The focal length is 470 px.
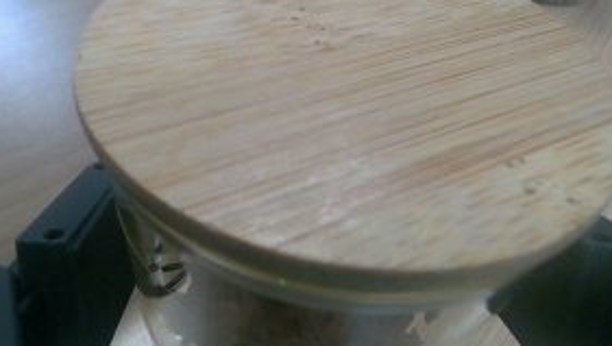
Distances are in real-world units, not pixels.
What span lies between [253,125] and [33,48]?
0.686ft

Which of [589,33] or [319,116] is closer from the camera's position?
[319,116]

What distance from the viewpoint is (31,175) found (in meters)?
0.165

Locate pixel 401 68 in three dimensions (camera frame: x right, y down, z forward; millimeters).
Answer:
(14, -15, 70)

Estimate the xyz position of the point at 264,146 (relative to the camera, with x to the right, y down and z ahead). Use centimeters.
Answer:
(-0.5, -0.3, 5.6)

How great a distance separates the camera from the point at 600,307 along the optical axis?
73 mm

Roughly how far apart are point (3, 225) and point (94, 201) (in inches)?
4.00

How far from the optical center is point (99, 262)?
7.2 centimetres

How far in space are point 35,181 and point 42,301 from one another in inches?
4.49

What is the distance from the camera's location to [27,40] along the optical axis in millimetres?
221

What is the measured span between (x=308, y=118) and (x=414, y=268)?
0.023 metres

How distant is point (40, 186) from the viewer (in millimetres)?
162

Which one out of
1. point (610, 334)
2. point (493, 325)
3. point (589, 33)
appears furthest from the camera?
point (589, 33)

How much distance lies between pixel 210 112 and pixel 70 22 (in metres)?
0.219

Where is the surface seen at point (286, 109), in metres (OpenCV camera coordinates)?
(-0.003, -0.008, 0.061)

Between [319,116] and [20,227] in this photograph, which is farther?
[20,227]

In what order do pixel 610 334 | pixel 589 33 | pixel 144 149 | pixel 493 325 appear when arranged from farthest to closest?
1. pixel 589 33
2. pixel 493 325
3. pixel 610 334
4. pixel 144 149

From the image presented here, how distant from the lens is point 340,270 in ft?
0.154

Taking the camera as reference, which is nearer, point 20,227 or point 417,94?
point 417,94

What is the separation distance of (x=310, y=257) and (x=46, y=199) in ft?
0.475

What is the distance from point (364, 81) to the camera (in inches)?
2.63

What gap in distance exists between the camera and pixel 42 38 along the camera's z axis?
223 millimetres

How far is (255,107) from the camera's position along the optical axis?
2.39 inches
